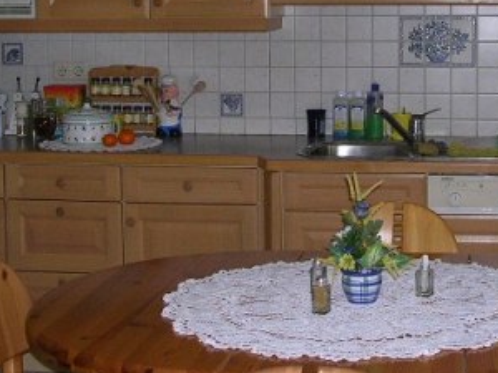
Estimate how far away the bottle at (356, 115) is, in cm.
456.6
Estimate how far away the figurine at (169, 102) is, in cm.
462.8
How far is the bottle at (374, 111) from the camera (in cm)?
455.4
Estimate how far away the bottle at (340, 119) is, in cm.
457.2
